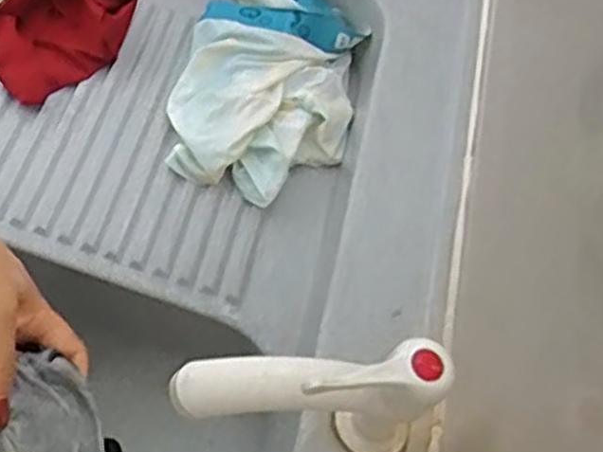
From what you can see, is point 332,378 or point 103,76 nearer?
point 332,378

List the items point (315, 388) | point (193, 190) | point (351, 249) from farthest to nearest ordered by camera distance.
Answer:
point (193, 190) → point (351, 249) → point (315, 388)

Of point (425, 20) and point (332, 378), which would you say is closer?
point (332, 378)

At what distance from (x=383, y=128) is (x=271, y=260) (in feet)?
0.421

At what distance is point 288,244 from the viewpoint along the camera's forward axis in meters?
0.577

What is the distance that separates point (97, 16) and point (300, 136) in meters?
0.189

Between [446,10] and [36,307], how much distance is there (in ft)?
1.279

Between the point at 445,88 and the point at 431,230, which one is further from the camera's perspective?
the point at 445,88

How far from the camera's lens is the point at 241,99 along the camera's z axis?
22.98 inches

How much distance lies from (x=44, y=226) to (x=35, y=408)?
15.8 centimetres

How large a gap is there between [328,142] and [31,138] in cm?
23.7

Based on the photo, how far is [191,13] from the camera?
2.052 ft

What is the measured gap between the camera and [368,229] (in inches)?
19.91

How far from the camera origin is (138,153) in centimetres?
57.2

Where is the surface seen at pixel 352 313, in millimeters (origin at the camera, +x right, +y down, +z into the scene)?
(31, 53, 477)

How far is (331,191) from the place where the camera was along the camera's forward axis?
24.11 inches

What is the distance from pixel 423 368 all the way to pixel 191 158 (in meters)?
0.275

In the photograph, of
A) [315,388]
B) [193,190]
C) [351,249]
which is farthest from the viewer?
[193,190]

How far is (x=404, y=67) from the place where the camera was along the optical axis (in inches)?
22.85

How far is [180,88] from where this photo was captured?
0.589m

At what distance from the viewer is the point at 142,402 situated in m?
0.609

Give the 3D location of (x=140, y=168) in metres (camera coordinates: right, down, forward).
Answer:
(-0.125, -0.045, 0.566)

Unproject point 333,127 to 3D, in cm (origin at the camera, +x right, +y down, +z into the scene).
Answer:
(2.5, -8.0, 59.8)
